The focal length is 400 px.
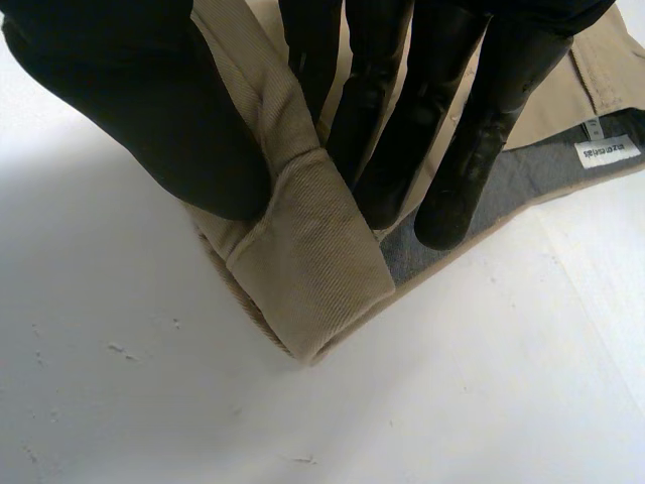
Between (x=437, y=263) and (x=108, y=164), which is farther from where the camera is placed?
(x=437, y=263)

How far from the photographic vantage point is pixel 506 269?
0.185 m

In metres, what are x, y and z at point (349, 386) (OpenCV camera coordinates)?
(0.011, 0.054, 0.145)

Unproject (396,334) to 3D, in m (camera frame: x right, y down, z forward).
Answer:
(0.030, 0.037, 0.155)

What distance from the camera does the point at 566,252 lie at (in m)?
0.207

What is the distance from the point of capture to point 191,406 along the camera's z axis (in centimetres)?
12.8

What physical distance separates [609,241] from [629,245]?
2.0 centimetres

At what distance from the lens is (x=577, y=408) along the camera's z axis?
7.14 inches

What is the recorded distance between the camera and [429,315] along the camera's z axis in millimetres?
162

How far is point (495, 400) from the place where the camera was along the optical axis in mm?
165

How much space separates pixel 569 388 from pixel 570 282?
0.172 feet

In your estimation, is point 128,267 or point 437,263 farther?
point 437,263

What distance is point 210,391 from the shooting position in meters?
0.130

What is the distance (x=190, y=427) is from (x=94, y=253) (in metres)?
0.064

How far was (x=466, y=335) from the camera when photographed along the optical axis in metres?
0.166

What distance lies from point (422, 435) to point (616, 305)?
141mm

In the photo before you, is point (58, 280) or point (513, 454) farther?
point (513, 454)
